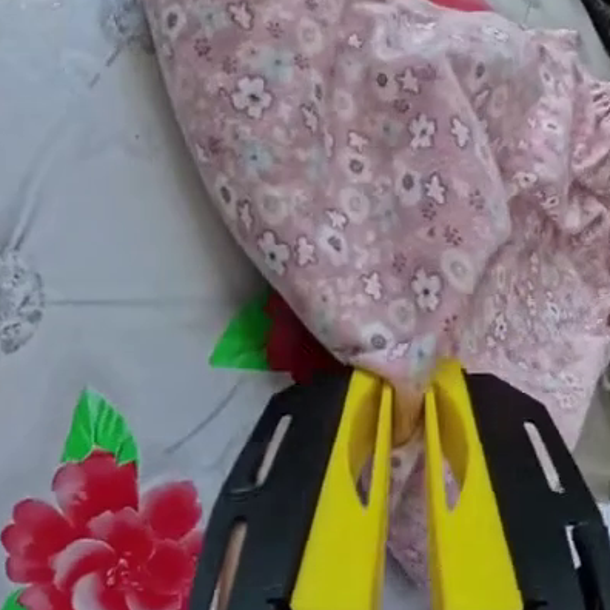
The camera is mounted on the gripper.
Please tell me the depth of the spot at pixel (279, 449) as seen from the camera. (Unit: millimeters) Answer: 87
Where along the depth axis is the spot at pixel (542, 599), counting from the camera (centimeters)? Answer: 5.0
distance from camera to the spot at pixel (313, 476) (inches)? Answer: 3.1
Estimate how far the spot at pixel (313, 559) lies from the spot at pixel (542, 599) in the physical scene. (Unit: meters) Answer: 0.039
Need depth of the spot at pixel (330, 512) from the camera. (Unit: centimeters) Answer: 7.3
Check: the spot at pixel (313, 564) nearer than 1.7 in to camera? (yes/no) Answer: No.
